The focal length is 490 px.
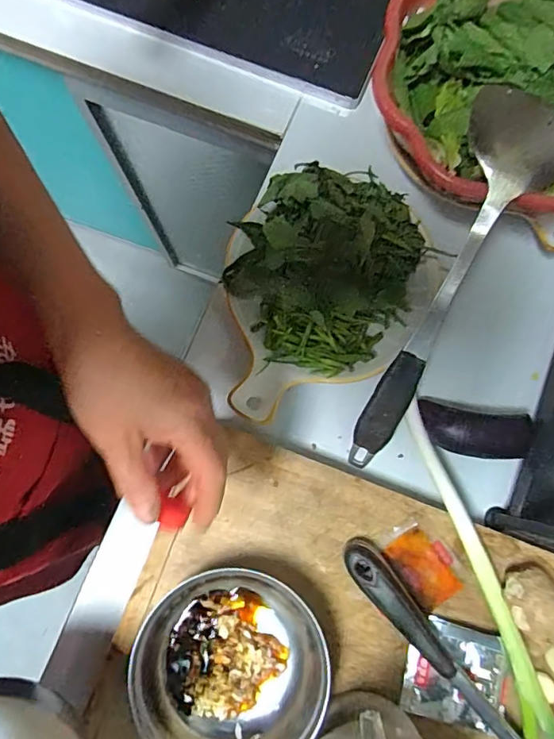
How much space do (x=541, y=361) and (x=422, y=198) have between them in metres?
0.199

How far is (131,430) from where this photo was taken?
26.4cm

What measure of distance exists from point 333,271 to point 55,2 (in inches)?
17.43

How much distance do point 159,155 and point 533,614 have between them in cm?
68.1

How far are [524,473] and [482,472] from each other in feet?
0.111

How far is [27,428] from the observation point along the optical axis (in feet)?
1.152

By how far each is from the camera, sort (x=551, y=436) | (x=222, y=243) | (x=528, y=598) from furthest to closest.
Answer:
(x=222, y=243) > (x=551, y=436) > (x=528, y=598)

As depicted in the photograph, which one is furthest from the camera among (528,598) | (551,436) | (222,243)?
(222,243)

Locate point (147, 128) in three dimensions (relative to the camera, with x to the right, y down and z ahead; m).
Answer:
(-0.166, -0.308, 0.629)

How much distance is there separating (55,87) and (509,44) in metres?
0.512

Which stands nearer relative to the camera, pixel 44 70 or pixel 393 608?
pixel 393 608

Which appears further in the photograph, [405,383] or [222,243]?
[222,243]

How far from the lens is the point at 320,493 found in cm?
41.3

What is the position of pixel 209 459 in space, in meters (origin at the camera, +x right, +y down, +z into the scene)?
(-0.038, 0.050, 0.273)

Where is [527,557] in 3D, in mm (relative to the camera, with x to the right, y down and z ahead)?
(205, 154, 401)

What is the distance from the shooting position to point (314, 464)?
1.362 ft

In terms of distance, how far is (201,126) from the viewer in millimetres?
564

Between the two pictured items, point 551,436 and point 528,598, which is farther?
point 551,436

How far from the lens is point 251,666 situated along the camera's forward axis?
376 millimetres

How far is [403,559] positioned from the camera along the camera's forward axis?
0.400 m

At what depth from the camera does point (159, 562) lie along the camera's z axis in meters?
0.404

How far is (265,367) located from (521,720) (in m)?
0.342

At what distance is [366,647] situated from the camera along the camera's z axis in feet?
1.282
